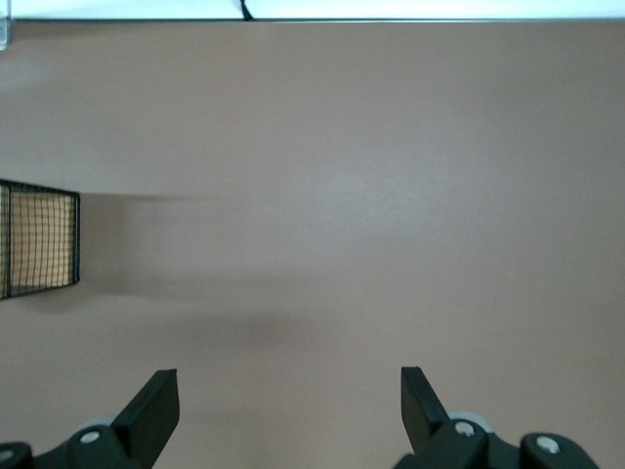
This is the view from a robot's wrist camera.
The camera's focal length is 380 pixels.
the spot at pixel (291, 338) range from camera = 25.7 inches
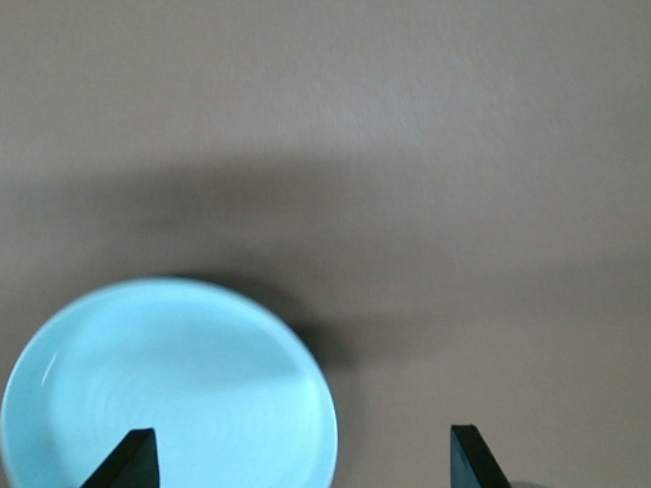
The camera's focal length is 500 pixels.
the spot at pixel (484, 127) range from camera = 10.8 inches
